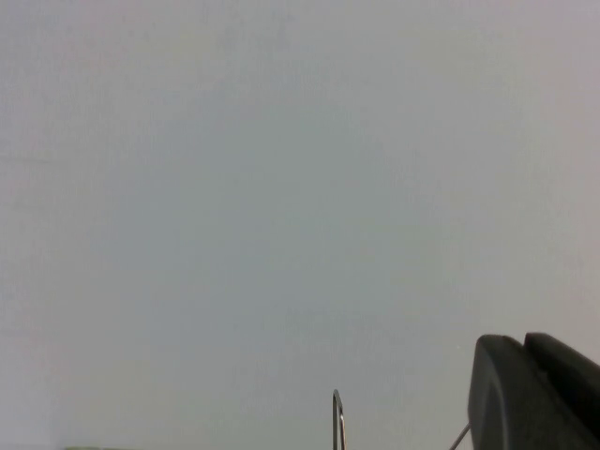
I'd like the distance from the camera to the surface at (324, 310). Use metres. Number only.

0.528

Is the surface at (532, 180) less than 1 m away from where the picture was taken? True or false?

true

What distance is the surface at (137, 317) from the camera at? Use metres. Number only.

0.528

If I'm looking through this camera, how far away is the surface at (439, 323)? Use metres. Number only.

0.531

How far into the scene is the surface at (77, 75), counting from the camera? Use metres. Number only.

0.472

